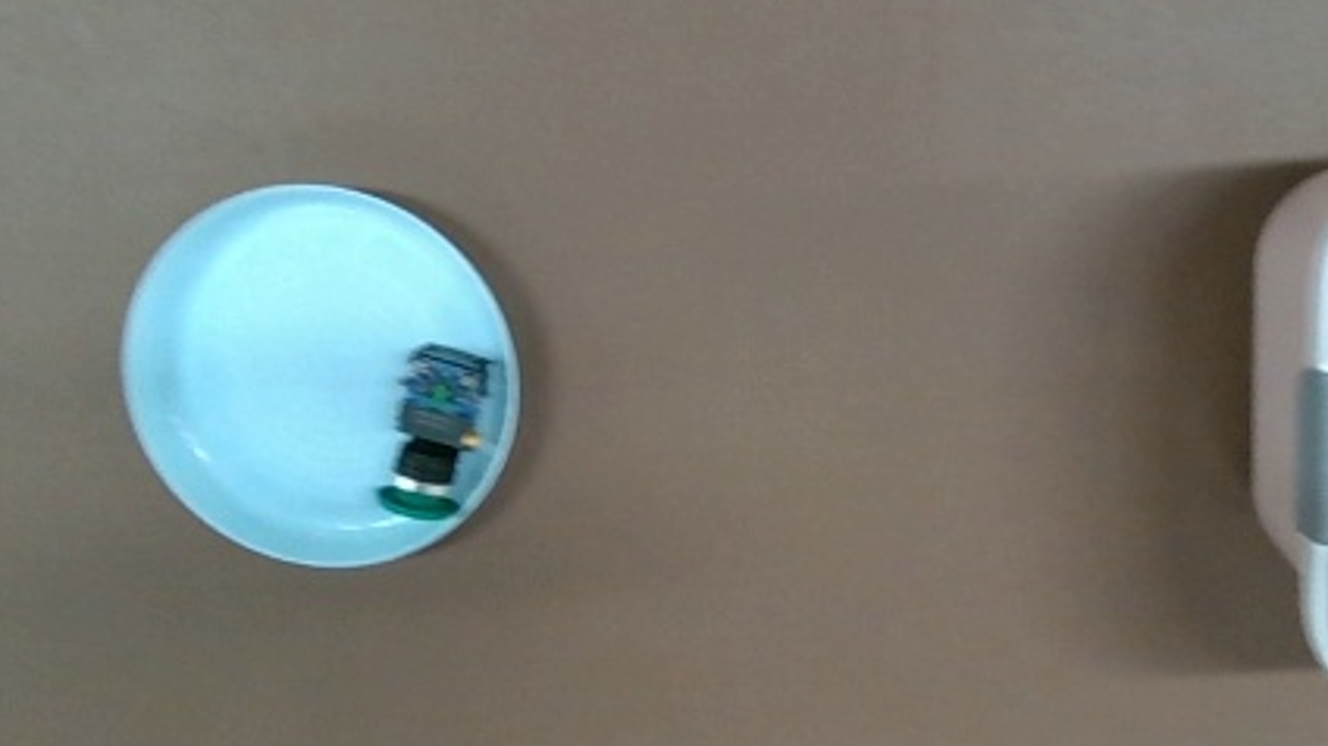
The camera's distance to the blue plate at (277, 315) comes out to twenty-three inches.
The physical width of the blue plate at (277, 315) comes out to seven inches.
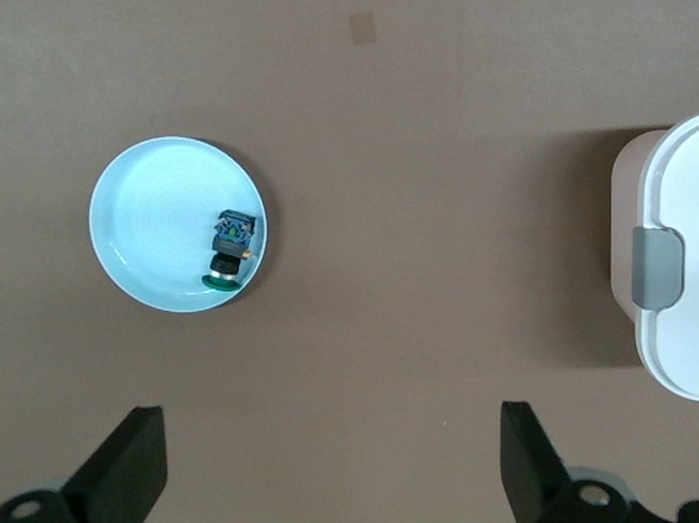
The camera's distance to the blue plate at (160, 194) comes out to twenty-three inches.
